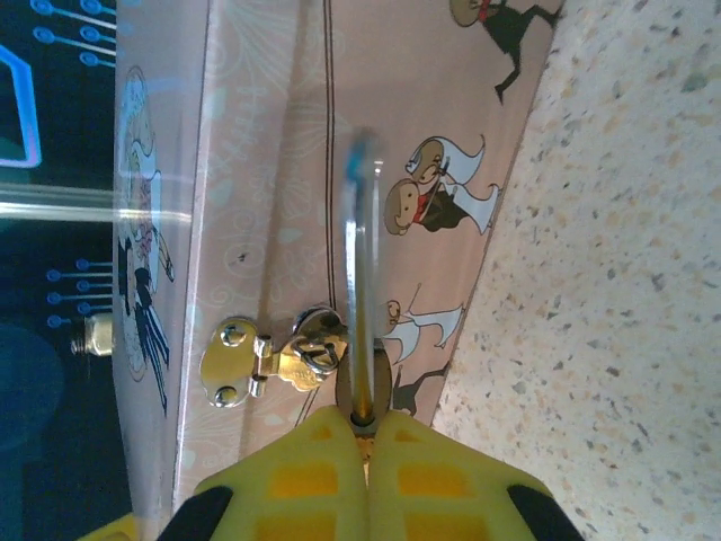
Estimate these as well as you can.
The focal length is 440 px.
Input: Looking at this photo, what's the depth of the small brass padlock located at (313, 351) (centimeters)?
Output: About 10.6 centimetres from the camera.
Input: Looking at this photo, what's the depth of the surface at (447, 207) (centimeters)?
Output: About 11.7 centimetres from the camera.
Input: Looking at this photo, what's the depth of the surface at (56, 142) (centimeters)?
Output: About 60.0 centimetres from the camera.
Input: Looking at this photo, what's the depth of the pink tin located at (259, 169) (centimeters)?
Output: About 8.7 centimetres from the camera.
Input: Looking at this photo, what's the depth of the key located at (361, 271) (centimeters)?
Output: About 8.0 centimetres from the camera.
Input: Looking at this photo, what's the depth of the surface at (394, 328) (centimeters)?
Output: About 12.7 centimetres from the camera.
